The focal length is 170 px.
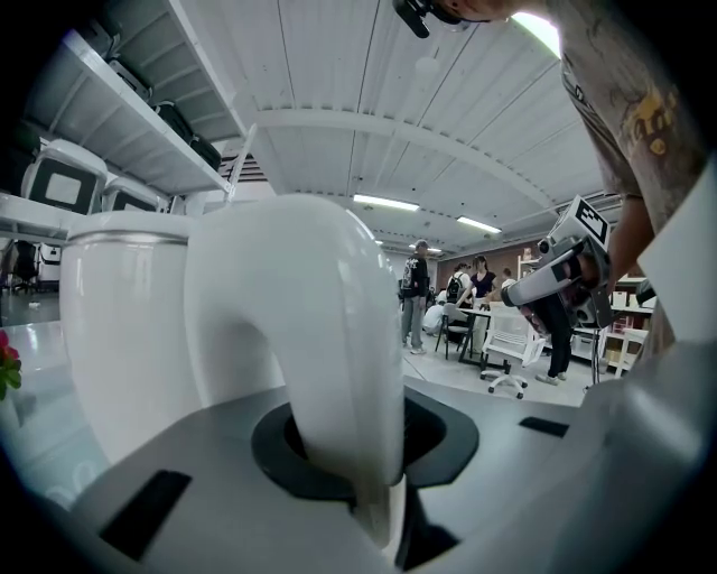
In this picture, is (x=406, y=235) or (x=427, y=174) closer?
(x=427, y=174)

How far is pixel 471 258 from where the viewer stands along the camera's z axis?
15.383 ft

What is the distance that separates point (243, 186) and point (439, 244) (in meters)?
5.54

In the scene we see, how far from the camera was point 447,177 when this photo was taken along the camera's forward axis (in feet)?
7.84

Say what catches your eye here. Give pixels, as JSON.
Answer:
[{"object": "handle", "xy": [318, 335]}]

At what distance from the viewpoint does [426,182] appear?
2636mm

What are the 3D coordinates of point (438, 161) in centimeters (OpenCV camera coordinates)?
(121.2, -191.0, 208.4)

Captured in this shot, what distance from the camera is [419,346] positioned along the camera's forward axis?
270.9cm

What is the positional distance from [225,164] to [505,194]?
6.48 metres

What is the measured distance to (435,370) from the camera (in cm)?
203.2

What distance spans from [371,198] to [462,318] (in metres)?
2.50

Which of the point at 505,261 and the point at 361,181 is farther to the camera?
the point at 505,261

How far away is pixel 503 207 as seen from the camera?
2734 mm

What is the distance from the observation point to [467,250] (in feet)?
15.53

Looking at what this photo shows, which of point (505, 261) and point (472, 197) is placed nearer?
point (472, 197)

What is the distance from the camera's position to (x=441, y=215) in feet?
12.07

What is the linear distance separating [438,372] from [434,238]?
13.180 feet

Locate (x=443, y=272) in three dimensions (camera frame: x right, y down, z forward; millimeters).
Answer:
(2604, -451, 4902)
